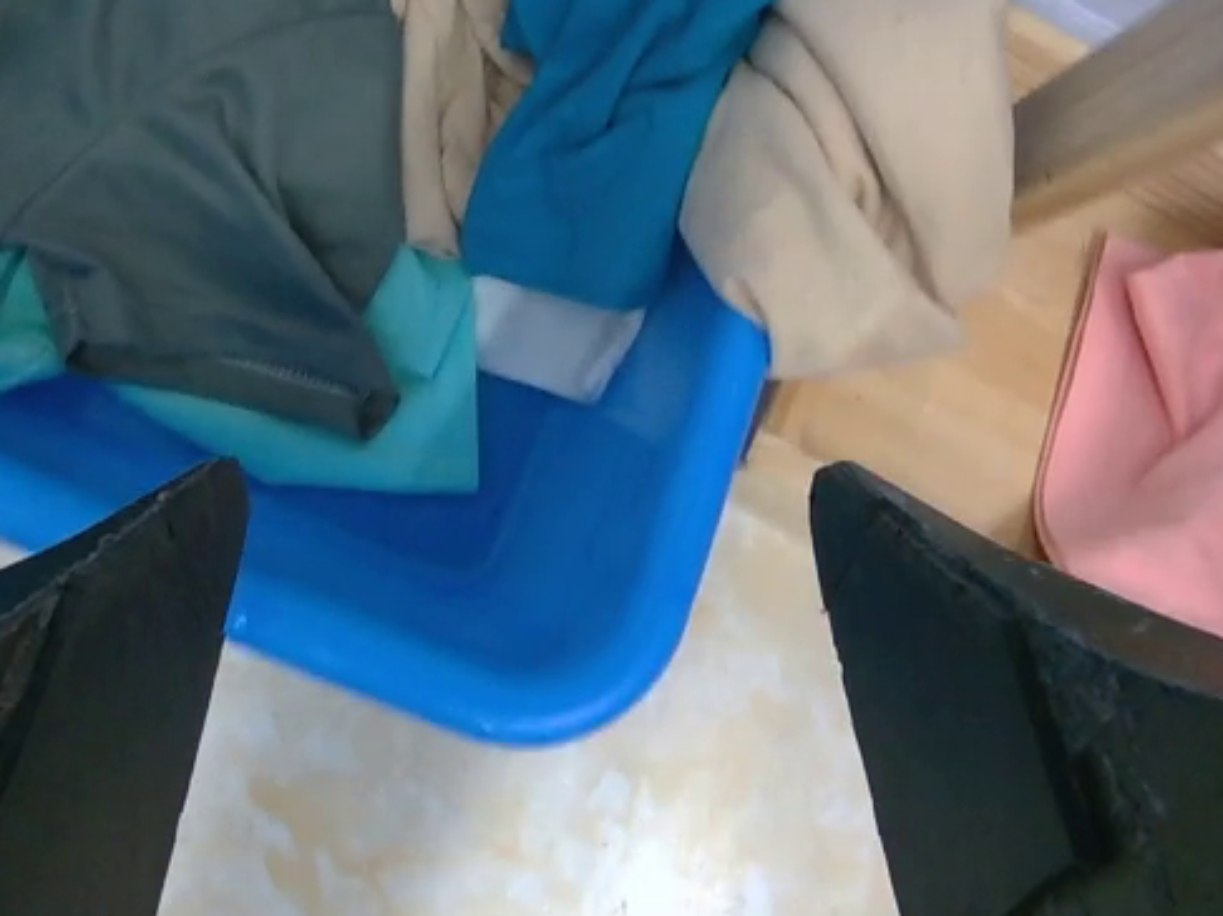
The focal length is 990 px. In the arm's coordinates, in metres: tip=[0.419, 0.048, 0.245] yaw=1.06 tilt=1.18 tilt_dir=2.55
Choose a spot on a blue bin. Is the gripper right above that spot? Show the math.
Blue bin: pixel (514, 612)
Where the gripper would land: (431, 587)
Gap right in the picture ~ 0.023 m
Gap up in the picture ~ -0.010 m
Picture right, in the arm's axes = (cos(yaw), sin(yaw)) = (cos(1.06), sin(1.06)) = (0.489, 0.872)
Picture up, in the arm's axes = (-sin(yaw), cos(yaw)) = (-0.872, 0.489)
Move = gap right * picture right + gap up * picture up = 0.023 * (0.489, 0.872) + (-0.010) * (-0.872, 0.489) = (0.020, 0.015) m
New position = tip + move = (0.419, 0.048) + (0.020, 0.015) = (0.439, 0.063) m
Distance to move = sqrt(0.020**2 + 0.015**2) = 0.025 m
Lined up (within 0.02 m)? 0.025 >= 0.02, so no
